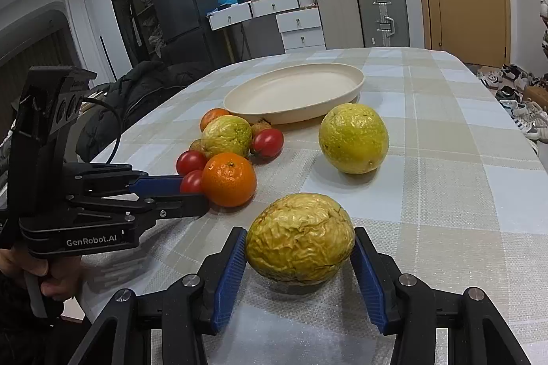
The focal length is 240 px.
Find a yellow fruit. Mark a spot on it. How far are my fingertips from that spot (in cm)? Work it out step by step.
Where the fingertips would meet: at (299, 241), depth ≈ 12.9 cm
Yellow fruit: at (301, 239), depth ≈ 9.8 cm
Ahead = object depth - fingertip depth = 9.8 - 12.9 = -3.1 cm
Right of the fingertips ≈ 0.0 cm
Down from the fingertips ≈ -1.0 cm
Distance = √(ahead² + right² + down²) = √((-3.1)² + 0.0² + (-1.0)²) = 3.3 cm
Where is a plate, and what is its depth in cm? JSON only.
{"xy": [294, 93], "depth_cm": 34.8}
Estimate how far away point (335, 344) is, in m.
0.098
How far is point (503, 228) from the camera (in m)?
0.118
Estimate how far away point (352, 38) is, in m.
1.637
